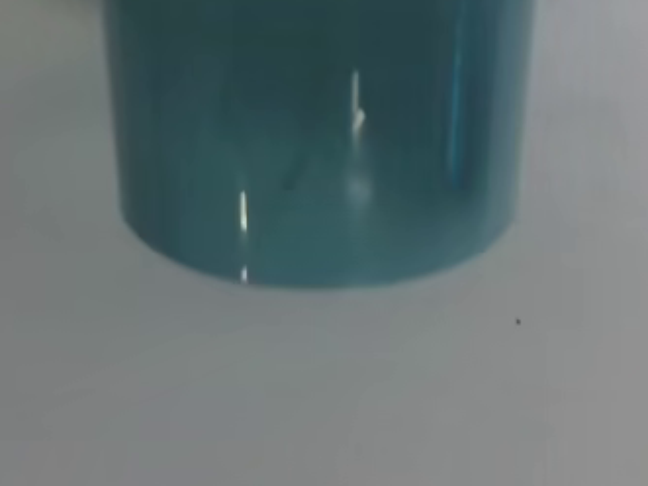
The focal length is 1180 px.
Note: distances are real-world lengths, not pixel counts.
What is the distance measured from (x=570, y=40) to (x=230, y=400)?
109mm

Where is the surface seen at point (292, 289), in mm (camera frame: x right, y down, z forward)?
(-7, 10, 253)

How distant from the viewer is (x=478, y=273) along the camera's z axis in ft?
0.83

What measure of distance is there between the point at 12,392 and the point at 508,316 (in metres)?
0.11

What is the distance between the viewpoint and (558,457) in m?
0.27

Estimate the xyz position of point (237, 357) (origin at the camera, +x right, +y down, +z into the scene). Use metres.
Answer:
(-0.019, 0.025, 0.263)

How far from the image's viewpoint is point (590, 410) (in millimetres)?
267

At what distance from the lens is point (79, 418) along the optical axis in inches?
10.71

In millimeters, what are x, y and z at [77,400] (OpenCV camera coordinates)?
(-56, 36, 270)

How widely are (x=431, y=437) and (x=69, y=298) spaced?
87mm

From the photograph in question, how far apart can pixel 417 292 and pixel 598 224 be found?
0.04m

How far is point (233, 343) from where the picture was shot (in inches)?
10.31

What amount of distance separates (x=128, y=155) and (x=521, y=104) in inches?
3.14

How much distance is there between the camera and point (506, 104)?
0.23 m

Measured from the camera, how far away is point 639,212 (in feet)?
0.80

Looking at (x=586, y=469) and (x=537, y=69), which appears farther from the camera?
(x=586, y=469)

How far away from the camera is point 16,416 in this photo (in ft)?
0.89

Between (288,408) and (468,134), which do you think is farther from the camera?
(288,408)

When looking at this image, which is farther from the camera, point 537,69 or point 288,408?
point 288,408

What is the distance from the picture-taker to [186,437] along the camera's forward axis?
274 mm
